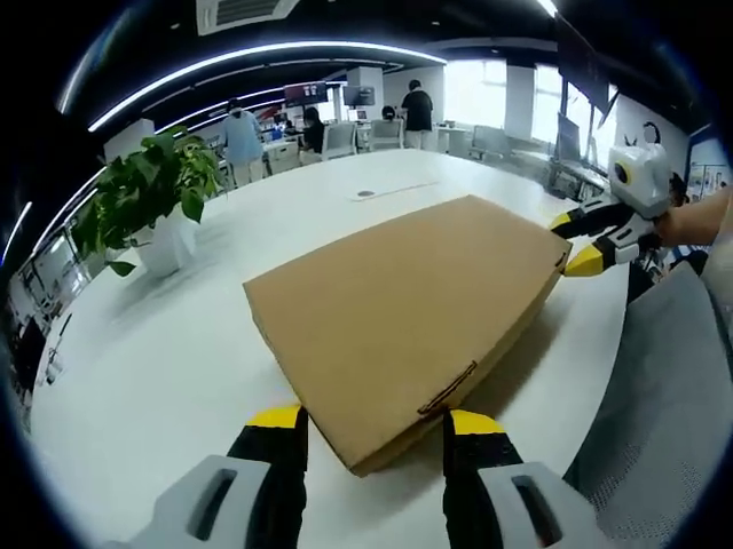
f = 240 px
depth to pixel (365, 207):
0.492 meters
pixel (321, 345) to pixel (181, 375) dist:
0.232 meters
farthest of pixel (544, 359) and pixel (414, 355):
pixel (544, 359)
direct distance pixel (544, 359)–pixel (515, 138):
4.626 meters
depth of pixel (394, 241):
0.188 meters
